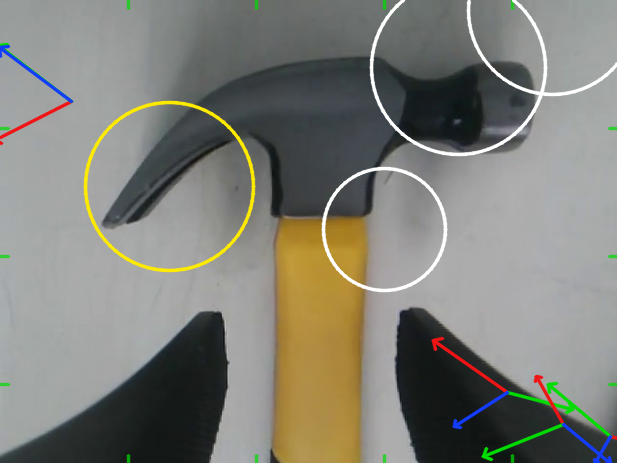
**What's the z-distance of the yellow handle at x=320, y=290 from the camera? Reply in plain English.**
122 millimetres or so.

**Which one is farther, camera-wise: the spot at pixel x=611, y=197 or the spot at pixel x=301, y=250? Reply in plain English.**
The spot at pixel x=611, y=197 is deeper.

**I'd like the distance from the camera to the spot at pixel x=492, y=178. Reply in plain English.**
Its depth is about 139 millimetres.

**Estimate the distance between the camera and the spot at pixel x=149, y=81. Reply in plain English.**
Somewhere near 134 millimetres.

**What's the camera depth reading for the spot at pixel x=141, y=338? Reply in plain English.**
Around 142 millimetres.

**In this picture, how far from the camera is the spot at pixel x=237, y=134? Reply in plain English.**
The camera is 114 millimetres from the spot at pixel x=237, y=134.

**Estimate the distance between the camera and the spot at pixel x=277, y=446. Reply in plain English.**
The depth is 130 millimetres.

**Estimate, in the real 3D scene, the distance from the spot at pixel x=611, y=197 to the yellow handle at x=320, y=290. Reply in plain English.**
Roughly 91 millimetres in a straight line.

